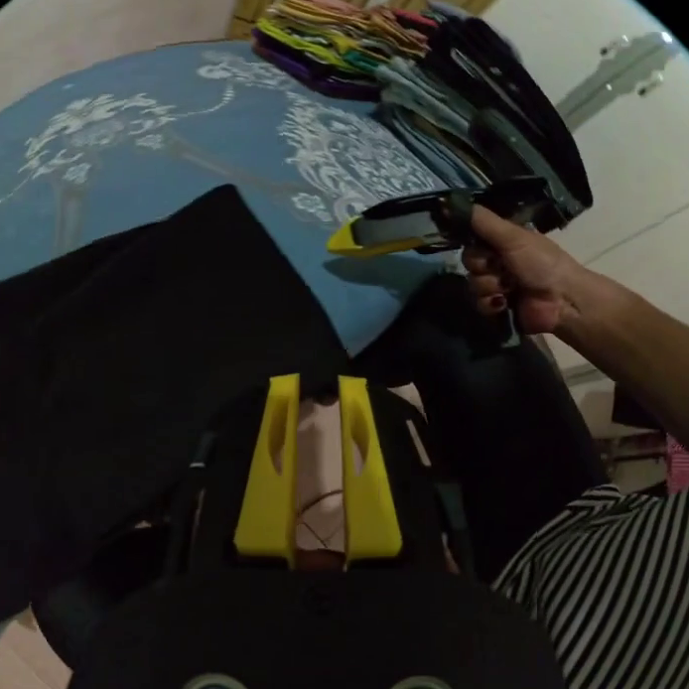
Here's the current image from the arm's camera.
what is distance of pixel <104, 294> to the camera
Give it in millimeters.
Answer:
The depth is 207 mm.
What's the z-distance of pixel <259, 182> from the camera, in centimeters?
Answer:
34.7 cm, roughly.
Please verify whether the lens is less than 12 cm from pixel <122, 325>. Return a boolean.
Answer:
False
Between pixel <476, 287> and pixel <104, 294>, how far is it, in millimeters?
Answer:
I get 334 mm.
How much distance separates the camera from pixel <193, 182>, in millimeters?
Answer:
Roughly 307 mm from the viewpoint.
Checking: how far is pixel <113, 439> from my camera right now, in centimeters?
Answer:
Around 17.3 cm.
